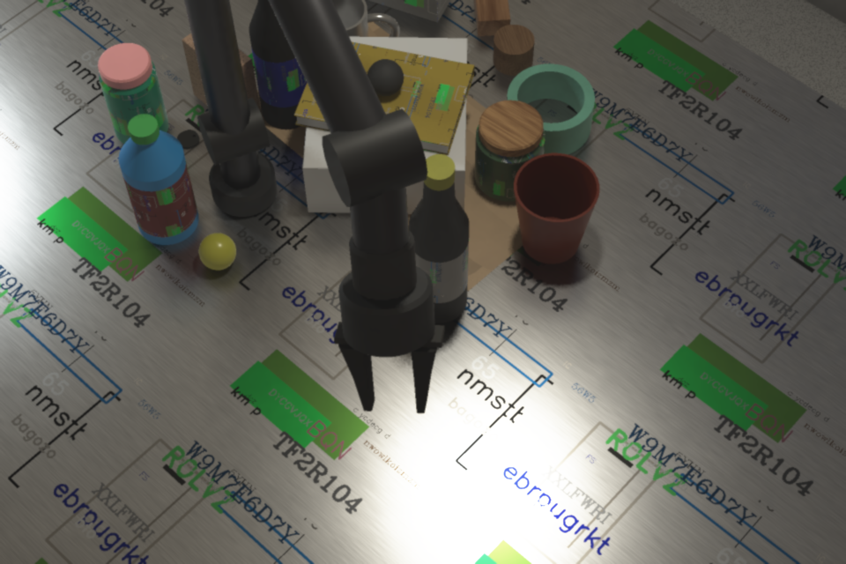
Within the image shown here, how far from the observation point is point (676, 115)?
167.8 cm

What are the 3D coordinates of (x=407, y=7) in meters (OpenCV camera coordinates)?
(-0.019, -0.333, 1.760)

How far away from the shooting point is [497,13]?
173.2cm

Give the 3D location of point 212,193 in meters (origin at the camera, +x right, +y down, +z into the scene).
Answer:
(-0.231, -0.098, 1.596)

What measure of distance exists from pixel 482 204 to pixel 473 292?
0.383 feet

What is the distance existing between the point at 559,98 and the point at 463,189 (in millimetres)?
204

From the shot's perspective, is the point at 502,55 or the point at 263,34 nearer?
the point at 263,34

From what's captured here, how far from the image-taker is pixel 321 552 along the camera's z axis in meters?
1.390

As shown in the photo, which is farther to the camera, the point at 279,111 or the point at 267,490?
the point at 279,111

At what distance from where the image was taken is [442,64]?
1594 millimetres

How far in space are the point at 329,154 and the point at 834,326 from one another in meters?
0.701

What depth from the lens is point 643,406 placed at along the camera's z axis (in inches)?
57.95

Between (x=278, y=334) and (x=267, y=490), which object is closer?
(x=267, y=490)

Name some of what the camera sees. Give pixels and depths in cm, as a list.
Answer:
- key (189, 138): 166.2 cm
- cup (554, 198): 157.4 cm

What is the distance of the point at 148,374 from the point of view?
1.498 m

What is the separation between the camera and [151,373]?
4.918 ft

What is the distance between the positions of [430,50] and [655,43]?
0.962 feet

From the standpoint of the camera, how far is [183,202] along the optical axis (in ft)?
5.064
